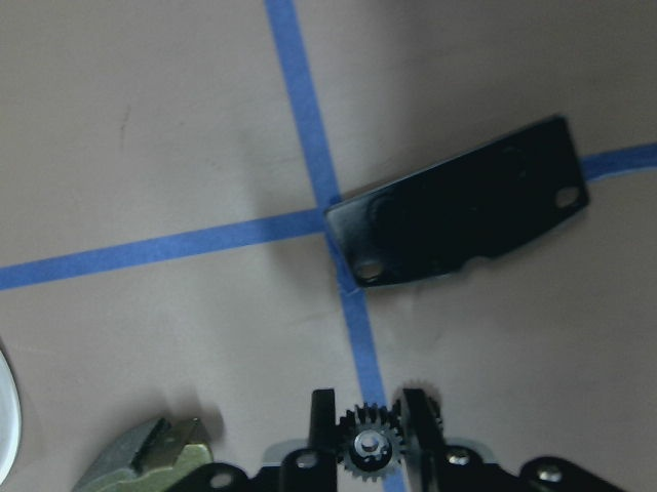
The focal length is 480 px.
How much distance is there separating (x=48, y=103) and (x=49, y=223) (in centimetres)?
4.9

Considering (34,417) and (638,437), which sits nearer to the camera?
(638,437)

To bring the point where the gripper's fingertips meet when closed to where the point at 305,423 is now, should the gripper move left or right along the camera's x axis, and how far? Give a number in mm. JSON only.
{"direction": "left", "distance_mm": 24}

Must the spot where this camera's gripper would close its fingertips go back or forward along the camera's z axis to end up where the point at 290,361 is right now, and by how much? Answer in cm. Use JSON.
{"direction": "forward", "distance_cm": 4.6}

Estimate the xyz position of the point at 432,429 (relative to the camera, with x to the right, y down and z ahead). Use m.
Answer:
(0.027, 0.049, 0.127)

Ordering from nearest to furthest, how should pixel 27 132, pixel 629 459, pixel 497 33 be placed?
pixel 497 33 < pixel 27 132 < pixel 629 459

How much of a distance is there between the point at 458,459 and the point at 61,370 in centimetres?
18.6

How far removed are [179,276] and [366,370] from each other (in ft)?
0.29

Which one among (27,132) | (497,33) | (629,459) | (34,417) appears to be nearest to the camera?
(497,33)

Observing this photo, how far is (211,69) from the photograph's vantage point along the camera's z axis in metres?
0.17

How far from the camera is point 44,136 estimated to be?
0.19m

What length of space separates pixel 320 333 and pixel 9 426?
6.15 inches

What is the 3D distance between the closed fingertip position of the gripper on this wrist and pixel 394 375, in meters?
0.05

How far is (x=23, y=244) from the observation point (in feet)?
0.66

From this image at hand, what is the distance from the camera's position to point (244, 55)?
17.1cm

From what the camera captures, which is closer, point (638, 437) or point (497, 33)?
point (497, 33)

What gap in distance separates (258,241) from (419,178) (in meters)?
0.07

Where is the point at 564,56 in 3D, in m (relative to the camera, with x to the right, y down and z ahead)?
(0.080, -0.065, 0.162)

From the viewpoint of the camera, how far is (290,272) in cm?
19.4

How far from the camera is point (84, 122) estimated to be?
0.600 feet

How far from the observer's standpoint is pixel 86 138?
18.5cm

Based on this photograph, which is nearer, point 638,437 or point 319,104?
point 319,104

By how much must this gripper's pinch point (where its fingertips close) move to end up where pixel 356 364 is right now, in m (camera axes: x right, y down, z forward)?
(-0.001, -0.007, 0.044)

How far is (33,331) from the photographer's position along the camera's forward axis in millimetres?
213

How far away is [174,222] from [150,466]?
100 millimetres

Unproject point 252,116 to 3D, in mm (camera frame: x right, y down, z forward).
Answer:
(-29, -49, 177)

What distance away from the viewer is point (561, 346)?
7.64 inches
